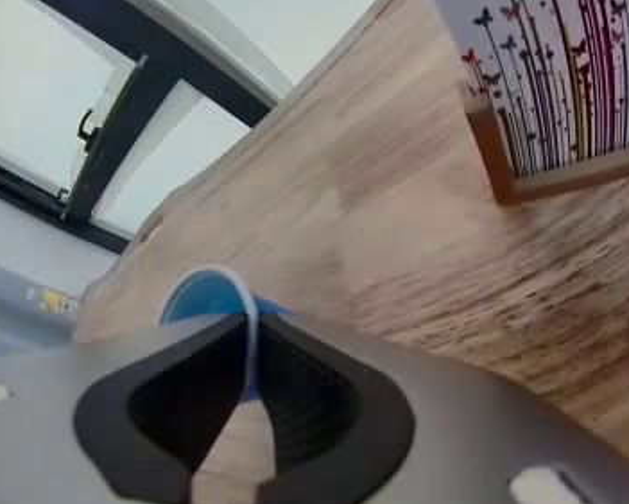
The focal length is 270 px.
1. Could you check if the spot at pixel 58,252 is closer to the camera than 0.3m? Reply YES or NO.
NO
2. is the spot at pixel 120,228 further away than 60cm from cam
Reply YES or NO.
YES
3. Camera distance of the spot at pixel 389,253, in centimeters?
around 16.9cm
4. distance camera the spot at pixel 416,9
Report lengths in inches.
around 8.0in
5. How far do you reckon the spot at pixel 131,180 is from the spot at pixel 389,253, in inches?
around 36.4in
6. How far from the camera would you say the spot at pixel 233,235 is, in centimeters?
around 28.4cm
